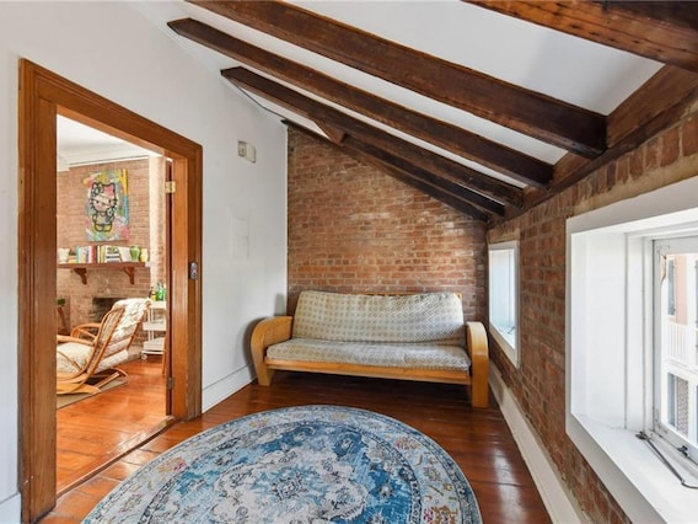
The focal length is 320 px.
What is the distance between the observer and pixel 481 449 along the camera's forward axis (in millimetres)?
2053

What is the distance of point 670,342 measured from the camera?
3.95 ft

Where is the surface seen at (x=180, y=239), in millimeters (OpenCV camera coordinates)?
(-1279, -170, 2435)

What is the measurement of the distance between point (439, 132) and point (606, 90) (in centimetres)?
80

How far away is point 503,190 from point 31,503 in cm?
308

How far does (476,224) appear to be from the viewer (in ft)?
12.1

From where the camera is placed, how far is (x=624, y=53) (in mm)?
831

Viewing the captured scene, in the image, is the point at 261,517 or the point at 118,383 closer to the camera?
the point at 261,517

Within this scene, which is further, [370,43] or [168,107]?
[168,107]

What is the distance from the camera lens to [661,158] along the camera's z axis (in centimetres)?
88

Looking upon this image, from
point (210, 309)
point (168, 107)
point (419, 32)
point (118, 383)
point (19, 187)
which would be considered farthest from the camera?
point (118, 383)

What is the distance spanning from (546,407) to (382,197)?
275 cm

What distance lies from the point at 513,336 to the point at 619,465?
1.82m

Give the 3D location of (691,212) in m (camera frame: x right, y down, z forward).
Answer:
(0.82, -0.12, 0.79)

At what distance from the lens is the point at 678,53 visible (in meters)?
0.67

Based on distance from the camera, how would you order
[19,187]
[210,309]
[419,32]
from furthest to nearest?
[210,309] → [19,187] → [419,32]

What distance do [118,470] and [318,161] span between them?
3444mm

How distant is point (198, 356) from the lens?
2508mm

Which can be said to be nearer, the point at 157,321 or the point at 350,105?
the point at 350,105

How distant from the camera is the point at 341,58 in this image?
1334 mm

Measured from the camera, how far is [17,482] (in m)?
1.42

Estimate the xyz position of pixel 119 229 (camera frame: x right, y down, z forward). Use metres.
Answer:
(-3.04, -0.43, 4.26)

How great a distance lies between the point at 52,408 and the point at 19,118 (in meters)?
1.36
